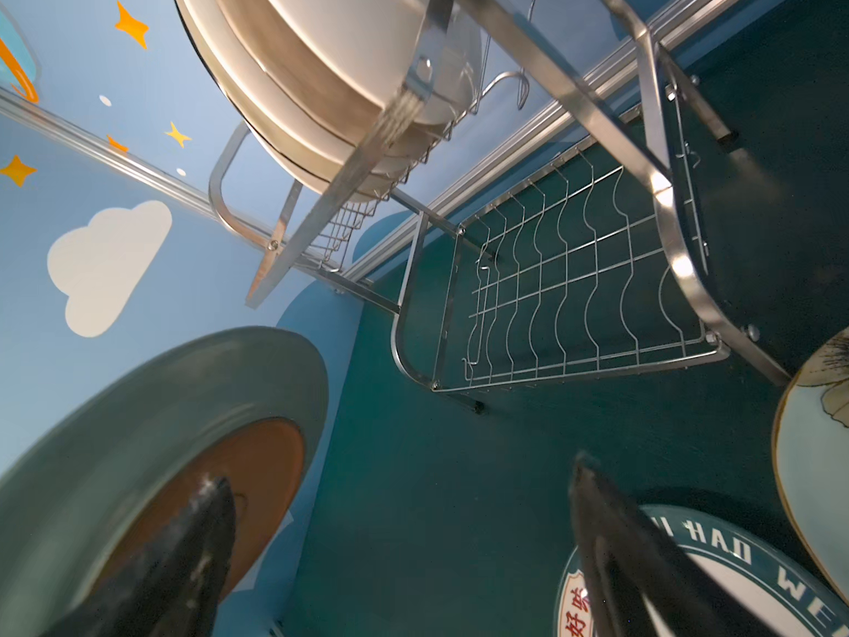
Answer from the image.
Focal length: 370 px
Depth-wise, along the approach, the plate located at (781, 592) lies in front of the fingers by 6.2cm.
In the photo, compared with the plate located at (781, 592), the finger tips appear higher.
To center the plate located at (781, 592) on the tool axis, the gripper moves 23.1cm right and 16.2cm down.
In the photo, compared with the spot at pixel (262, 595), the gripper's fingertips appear higher.
